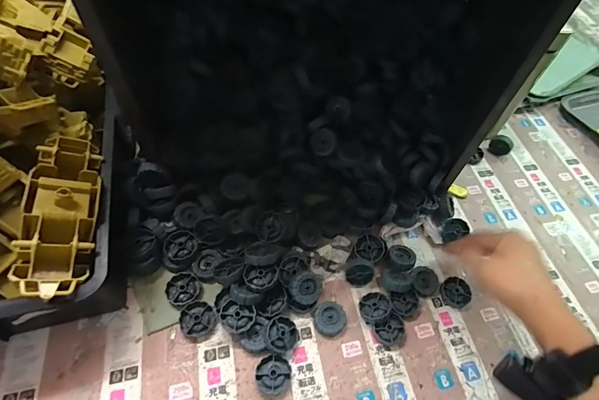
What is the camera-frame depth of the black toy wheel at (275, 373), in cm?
36.9
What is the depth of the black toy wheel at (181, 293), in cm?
40.4
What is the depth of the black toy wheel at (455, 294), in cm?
44.4
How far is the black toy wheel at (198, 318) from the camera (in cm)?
38.9
